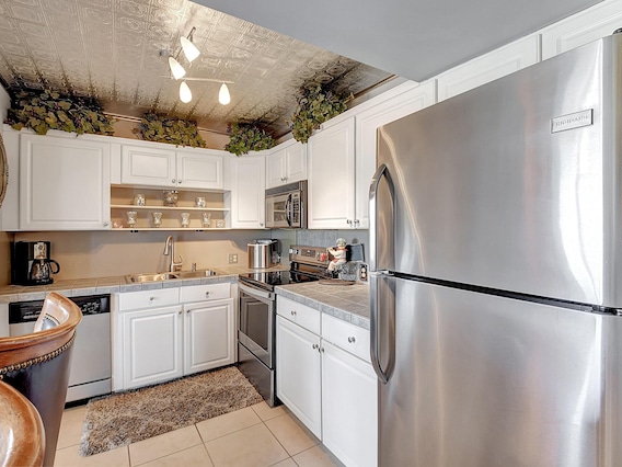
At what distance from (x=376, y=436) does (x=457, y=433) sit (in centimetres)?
63

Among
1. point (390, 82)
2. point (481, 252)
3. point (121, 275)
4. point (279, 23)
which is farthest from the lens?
point (121, 275)

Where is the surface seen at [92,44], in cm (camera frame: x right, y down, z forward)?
(-132, -114, 196)

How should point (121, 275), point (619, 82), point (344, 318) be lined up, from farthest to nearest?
1. point (121, 275)
2. point (344, 318)
3. point (619, 82)

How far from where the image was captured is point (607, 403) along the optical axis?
0.69 m

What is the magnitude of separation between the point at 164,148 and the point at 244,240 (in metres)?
1.33

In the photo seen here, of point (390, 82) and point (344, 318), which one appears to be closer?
point (344, 318)

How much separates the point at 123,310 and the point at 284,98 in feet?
7.21

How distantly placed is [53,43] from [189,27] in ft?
2.94

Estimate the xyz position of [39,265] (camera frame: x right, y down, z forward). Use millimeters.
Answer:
(-2183, 259, 2621)

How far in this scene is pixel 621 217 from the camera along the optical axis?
670 mm

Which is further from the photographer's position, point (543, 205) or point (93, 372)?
point (93, 372)

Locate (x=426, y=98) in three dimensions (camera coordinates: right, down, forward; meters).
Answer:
(0.59, -0.70, 1.66)

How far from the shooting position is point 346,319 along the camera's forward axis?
167cm

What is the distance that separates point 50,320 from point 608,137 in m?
1.58

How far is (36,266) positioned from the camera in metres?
2.61

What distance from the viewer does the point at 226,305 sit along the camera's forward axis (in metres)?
3.03

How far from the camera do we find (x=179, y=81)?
250 centimetres

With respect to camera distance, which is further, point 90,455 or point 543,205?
point 90,455

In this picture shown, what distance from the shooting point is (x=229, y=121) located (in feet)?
11.1

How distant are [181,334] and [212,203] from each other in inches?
57.2

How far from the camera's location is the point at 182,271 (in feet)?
11.3

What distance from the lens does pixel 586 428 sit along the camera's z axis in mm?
720
